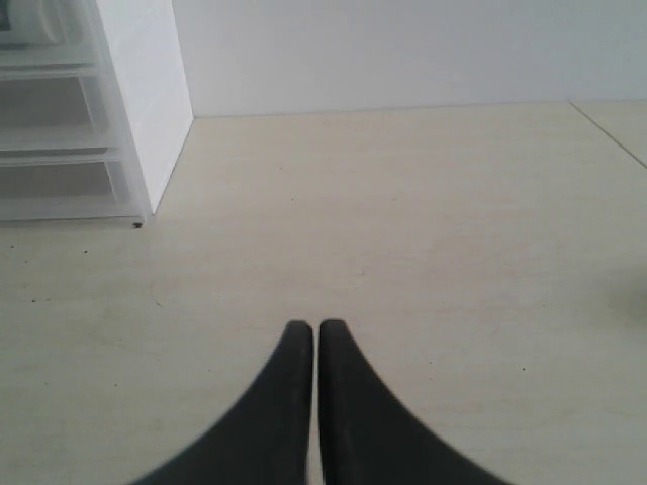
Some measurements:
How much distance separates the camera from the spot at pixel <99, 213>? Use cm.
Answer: approx. 47.1 cm
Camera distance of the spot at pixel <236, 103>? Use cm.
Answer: approx. 66.1 cm
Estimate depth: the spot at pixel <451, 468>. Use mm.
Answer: approx. 63 mm
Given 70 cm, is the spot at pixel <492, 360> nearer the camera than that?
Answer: yes
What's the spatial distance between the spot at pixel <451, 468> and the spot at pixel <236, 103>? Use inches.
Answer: approx. 25.2 in
